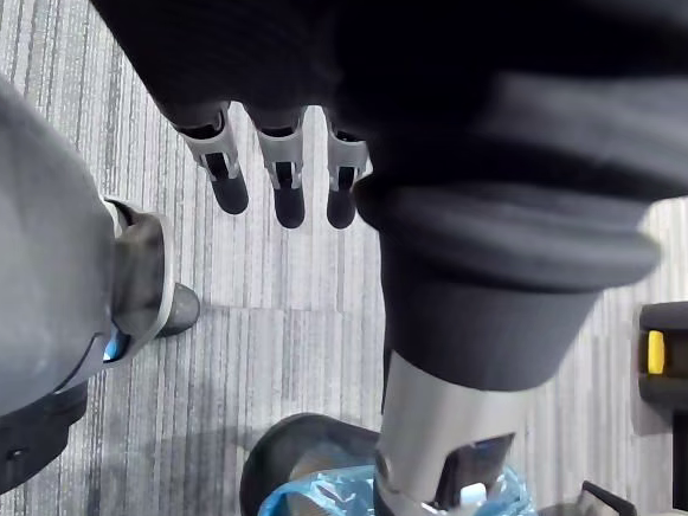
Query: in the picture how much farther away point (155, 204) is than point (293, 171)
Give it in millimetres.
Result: roughly 302 mm
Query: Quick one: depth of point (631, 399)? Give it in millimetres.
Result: roughly 1005 mm
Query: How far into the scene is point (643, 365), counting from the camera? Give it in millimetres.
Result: roughly 1054 mm
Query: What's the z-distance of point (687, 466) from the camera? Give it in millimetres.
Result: roughly 1141 mm
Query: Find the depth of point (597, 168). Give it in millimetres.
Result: roughly 50 mm
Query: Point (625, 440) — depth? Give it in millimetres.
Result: roughly 964 mm
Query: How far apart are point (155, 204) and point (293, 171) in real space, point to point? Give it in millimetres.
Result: roughly 370 mm
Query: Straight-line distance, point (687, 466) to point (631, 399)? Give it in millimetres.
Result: roughly 474 mm
